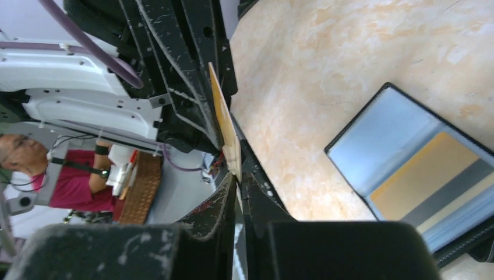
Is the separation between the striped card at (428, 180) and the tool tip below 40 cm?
yes
